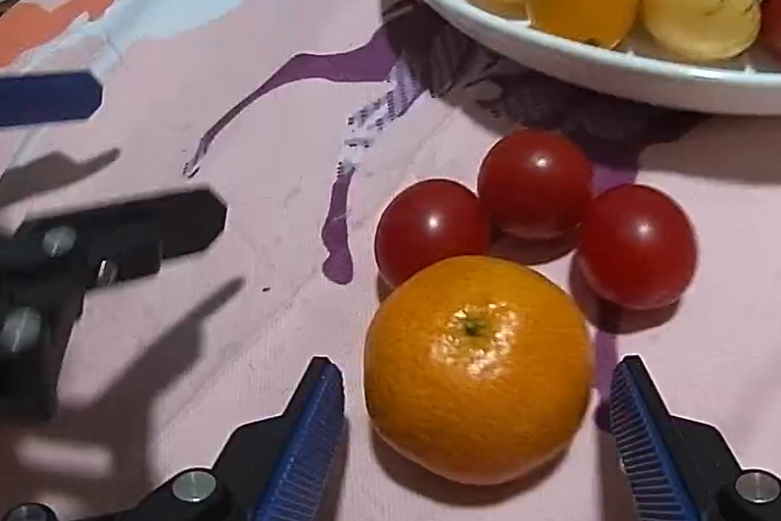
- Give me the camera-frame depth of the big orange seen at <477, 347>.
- around 10.6 centimetres
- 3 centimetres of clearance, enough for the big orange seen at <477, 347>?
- nope
